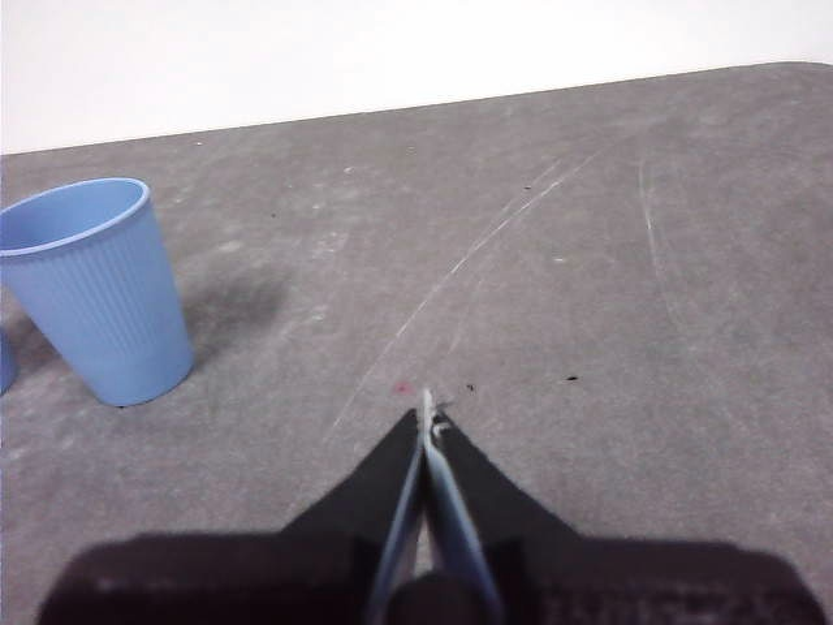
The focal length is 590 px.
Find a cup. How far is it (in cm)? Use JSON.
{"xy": [98, 294], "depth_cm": 28.0}
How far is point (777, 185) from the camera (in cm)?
43.5
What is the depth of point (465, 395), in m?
0.299
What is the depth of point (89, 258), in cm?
26.9
